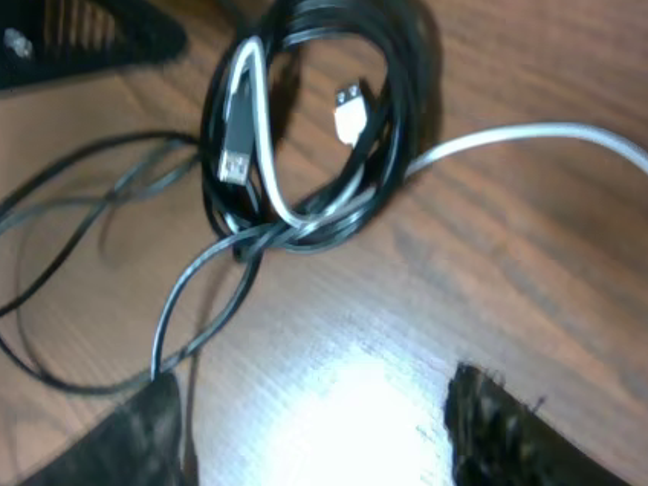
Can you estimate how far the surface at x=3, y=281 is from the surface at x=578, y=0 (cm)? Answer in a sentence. Going straight from the surface at x=578, y=0 to the surface at x=3, y=281 covers 35.9 cm.
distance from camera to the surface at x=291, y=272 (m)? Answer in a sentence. The surface at x=291, y=272 has a depth from the camera of 0.227 m.
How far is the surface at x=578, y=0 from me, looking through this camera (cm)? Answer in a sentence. From the lens, the surface at x=578, y=0 is about 18.1 cm away.
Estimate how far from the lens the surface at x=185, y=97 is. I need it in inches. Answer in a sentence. The surface at x=185, y=97 lies at roughly 10.3 in from the camera.
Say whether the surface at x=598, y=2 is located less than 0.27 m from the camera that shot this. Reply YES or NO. YES
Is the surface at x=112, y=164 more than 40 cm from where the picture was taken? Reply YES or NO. NO
